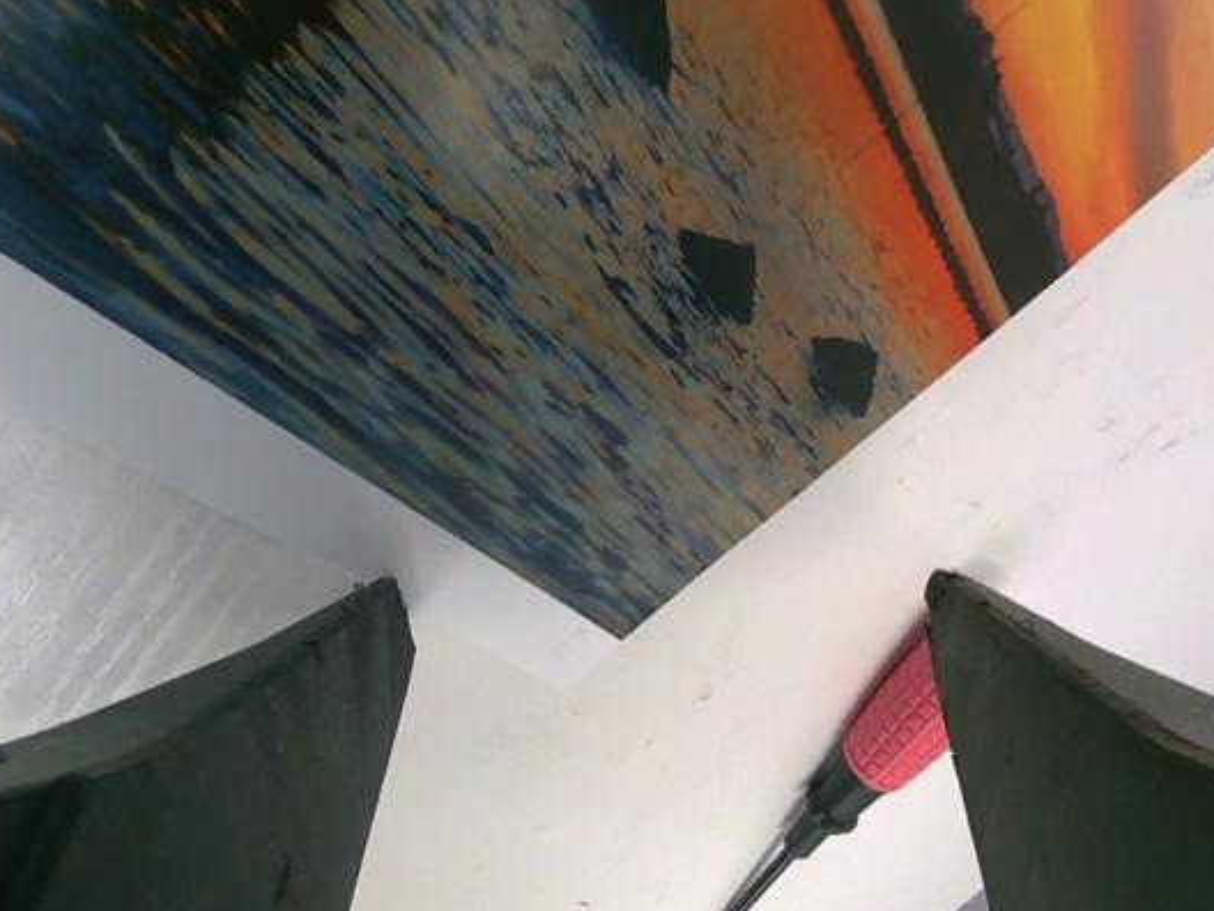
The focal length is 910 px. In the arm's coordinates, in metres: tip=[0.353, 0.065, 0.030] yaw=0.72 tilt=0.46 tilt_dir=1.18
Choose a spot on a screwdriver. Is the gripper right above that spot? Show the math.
Screwdriver: pixel (895, 739)
Where the gripper would land: (615, 508)
Gap right in the picture ≈ 0.069 m
Gap up in the picture ≈ -0.095 m
Picture right, in the arm's axes = (cos(yaw), sin(yaw)) = (cos(0.72), sin(0.72)) = (0.752, 0.659)
Picture up, in the arm's axes = (-sin(yaw), cos(yaw)) = (-0.659, 0.752)
Move = gap right · picture right + gap up · picture up = 0.069 · (0.752, 0.659) + (-0.095) · (-0.659, 0.752) = (0.114, -0.026) m
Target = tip + move = (0.353, 0.065) + (0.114, -0.026) = (0.467, 0.039) m
Distance to move = √(0.114² + (-0.026)²) = 0.117 m
Lined up (within 0.02 m)? 0.117 ≥ 0.02, so no
